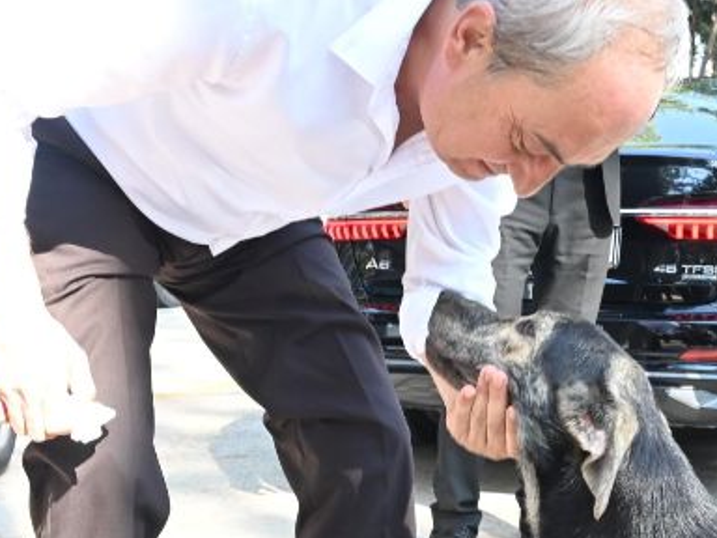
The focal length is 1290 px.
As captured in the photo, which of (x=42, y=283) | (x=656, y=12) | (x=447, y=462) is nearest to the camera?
(x=656, y=12)

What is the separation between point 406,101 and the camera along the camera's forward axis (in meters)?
2.18

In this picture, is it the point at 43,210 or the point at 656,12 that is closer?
the point at 656,12

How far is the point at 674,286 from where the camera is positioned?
17.9 feet

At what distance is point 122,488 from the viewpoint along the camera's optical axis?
7.69 ft

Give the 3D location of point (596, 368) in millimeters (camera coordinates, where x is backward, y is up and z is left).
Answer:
(-2568, -200, -477)

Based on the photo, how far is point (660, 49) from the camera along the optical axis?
6.45 feet

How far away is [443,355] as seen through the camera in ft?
9.05

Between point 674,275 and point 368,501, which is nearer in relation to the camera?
point 368,501

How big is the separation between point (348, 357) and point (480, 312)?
0.32m

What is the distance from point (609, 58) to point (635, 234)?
3679 millimetres

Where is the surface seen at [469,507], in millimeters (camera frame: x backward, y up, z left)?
(-4734, -884, -413)

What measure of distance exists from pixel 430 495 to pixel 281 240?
3.53 meters

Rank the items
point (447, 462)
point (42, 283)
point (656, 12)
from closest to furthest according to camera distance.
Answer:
point (656, 12)
point (42, 283)
point (447, 462)

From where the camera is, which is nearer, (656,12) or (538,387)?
(656,12)

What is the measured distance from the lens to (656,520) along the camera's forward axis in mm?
2396

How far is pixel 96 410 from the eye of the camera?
6.63ft

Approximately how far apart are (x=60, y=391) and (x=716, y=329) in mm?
3901

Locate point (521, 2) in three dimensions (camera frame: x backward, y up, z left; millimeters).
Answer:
(-1927, 390, -241)

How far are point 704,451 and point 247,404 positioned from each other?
2.93 meters

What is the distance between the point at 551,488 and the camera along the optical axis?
254 centimetres

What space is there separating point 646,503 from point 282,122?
1002 millimetres

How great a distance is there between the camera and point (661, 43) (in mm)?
1966
